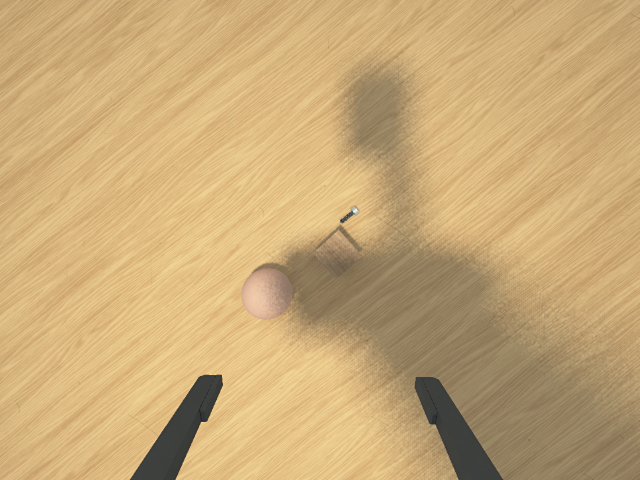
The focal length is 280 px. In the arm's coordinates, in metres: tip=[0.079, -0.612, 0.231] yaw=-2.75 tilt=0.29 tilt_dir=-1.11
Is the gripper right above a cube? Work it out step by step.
Cube: at (337, 254)
Where the gripper would land: (324, 284)
Gap right in the picture ~ 0.015 m
Gap up in the picture ~ 0.038 m
Picture right, in the arm's axes = (cos(yaw), sin(yaw)) = (cos(-2.75), sin(-2.75)) = (-0.924, -0.382)
Picture up, in the arm's axes = (-sin(yaw), cos(yaw)) = (0.382, -0.924)
Move = gap right * picture right + gap up * picture up = 0.015 * (-0.924, -0.382) + 0.038 * (0.382, -0.924) = (0.001, -0.041) m
New position = tip + move = (0.079, -0.612) + (0.001, -0.041) = (0.080, -0.653) m
Length of the move = sqrt(0.001**2 + (-0.041)**2) = 0.041 m
Lined up (within 0.02 m)? 0.041 >= 0.02, so no
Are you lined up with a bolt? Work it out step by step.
Bolt: at (350, 214)
Where the gripper would land: (324, 284)
Gap right in the picture ~ 0.031 m
Gap up in the picture ~ 0.086 m
Picture right, in the arm's axes = (cos(yaw), sin(yaw)) = (cos(-2.75), sin(-2.75)) = (-0.924, -0.382)
Picture up, in the arm's axes = (-sin(yaw), cos(yaw)) = (0.382, -0.924)
Move = gap right * picture right + gap up * picture up = 0.031 * (-0.924, -0.382) + 0.086 * (0.382, -0.924) = (0.004, -0.091) m
New position = tip + move = (0.079, -0.612) + (0.004, -0.091) = (0.083, -0.703) m
Length of the move = sqrt(0.004**2 + (-0.091)**2) = 0.091 m
Lined up (within 0.02 m)? 0.091 >= 0.02, so no
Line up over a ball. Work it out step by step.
Ball: at (266, 294)
Where the gripper would land: (324, 284)
Gap right in the picture ~ -0.059 m
Gap up in the picture ~ -0.002 m
Picture right, in the arm's axes = (cos(yaw), sin(yaw)) = (cos(-2.75), sin(-2.75)) = (-0.924, -0.382)
Picture up, in the arm's axes = (-sin(yaw), cos(yaw)) = (0.382, -0.924)
Move = gap right * picture right + gap up * picture up = -0.059 * (-0.924, -0.382) + (-0.002) * (0.382, -0.924) = (0.054, 0.024) m
New position = tip + move = (0.079, -0.612) + (0.054, 0.024) = (0.133, -0.588) m
Length of the move = sqrt(0.054**2 + 0.024**2) = 0.059 m
Lined up before moving (within 0.02 m)? 0.059 >= 0.02, so no
